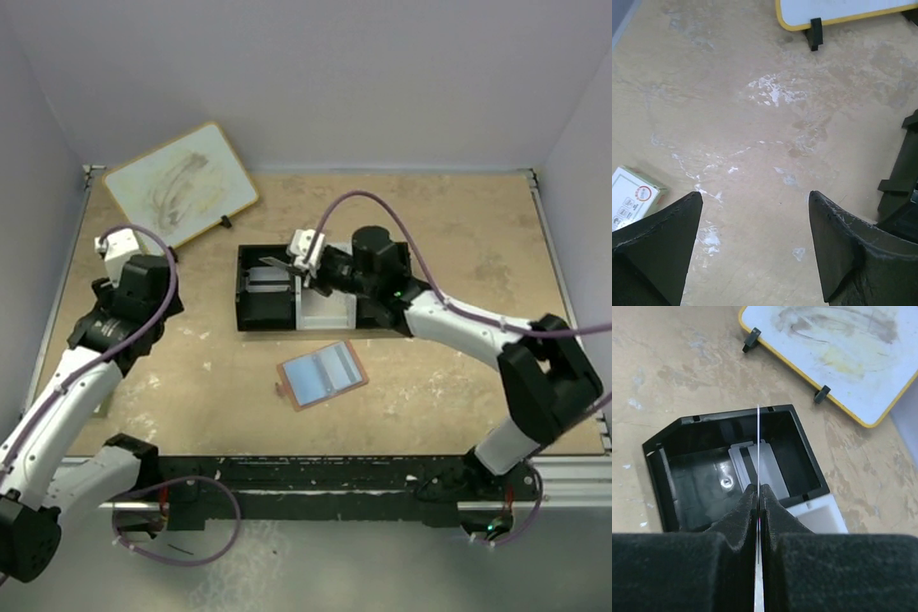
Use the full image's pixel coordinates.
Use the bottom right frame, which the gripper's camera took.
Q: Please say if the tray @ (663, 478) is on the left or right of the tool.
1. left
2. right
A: 1
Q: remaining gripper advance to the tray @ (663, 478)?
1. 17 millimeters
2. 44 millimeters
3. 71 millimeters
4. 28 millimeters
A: 3
